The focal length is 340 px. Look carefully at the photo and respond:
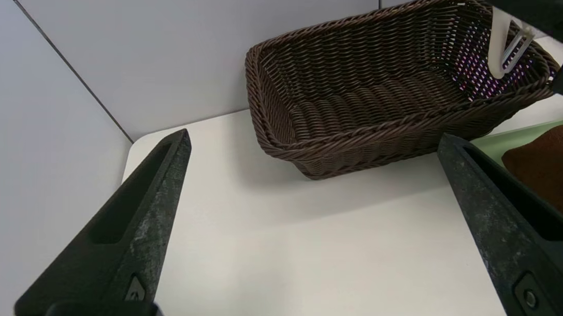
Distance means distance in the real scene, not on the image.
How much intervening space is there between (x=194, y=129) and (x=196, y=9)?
18.3cm

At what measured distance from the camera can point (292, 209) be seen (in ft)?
1.27

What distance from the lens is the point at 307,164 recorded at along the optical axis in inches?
13.98

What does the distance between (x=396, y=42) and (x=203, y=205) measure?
32.9 cm

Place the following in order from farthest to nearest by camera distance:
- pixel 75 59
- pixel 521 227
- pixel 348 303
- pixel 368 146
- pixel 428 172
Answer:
pixel 75 59, pixel 428 172, pixel 368 146, pixel 348 303, pixel 521 227

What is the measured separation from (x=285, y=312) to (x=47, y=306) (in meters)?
0.29

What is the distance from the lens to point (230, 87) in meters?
0.48

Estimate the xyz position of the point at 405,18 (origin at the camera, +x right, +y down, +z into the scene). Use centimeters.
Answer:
(15.9, -17.8, 41.8)

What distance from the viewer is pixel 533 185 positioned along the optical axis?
310 mm

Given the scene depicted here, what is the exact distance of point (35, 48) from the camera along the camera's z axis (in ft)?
1.24

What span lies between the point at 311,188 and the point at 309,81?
156 millimetres

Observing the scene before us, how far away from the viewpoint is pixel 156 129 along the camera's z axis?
1.722 feet

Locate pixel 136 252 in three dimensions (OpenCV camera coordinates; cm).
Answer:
(-3.3, 2.2, 7.7)

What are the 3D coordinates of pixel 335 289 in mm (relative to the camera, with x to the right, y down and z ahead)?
(52, 126, 321)

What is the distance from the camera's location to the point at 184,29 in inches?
16.05

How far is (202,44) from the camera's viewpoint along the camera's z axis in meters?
0.43

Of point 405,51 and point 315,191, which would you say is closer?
point 315,191

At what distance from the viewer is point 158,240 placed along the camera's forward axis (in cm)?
9.0

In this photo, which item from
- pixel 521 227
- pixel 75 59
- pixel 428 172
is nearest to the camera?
pixel 521 227

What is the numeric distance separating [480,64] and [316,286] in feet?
1.06

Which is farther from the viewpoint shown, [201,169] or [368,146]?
[201,169]

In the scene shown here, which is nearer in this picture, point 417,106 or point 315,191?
point 315,191

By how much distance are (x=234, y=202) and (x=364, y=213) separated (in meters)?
0.15
